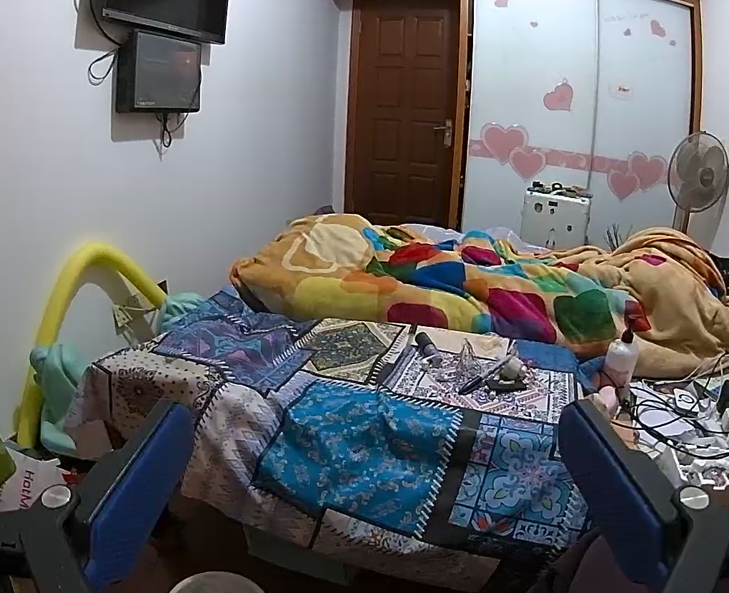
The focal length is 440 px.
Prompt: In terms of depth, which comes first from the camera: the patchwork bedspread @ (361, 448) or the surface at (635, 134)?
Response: patchwork bedspread @ (361, 448)

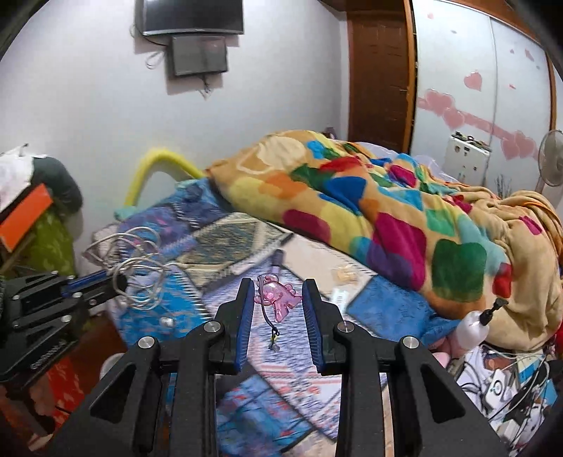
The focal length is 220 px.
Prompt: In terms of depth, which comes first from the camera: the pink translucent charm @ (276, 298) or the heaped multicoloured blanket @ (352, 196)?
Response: pink translucent charm

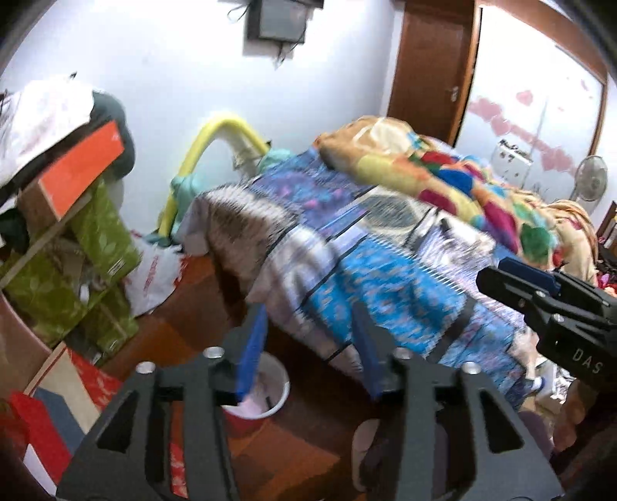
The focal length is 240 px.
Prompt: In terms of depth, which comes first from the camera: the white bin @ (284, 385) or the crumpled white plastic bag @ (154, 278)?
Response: white bin

